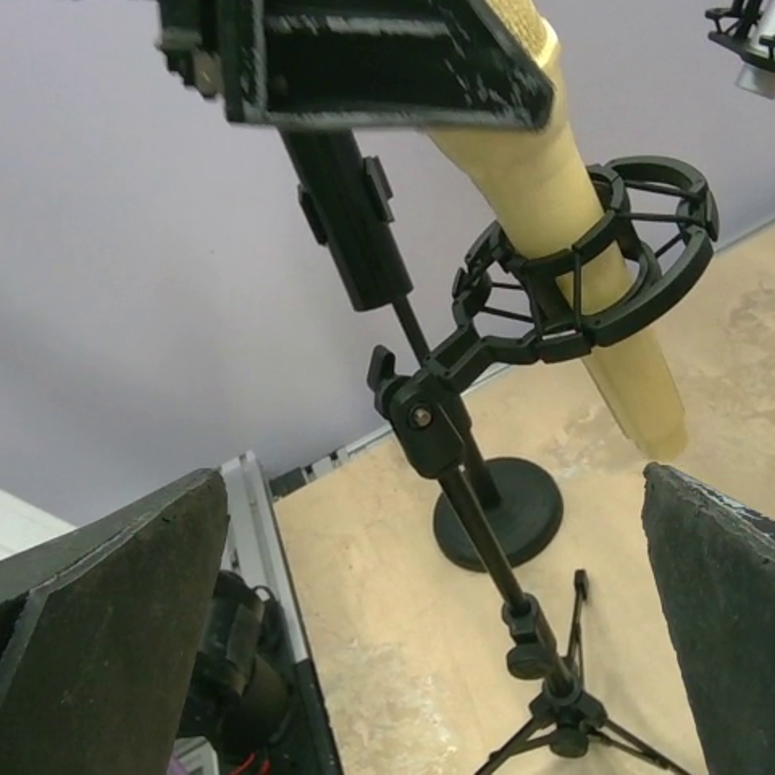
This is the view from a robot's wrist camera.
The cream microphone seen at (525, 165) should sit in the middle of the final image. Adding canvas is not allowed, only trimming: which side, right or left? left
Because of the cream microphone seen at (525, 165), which side of the frame is the risky lane, right or left? right
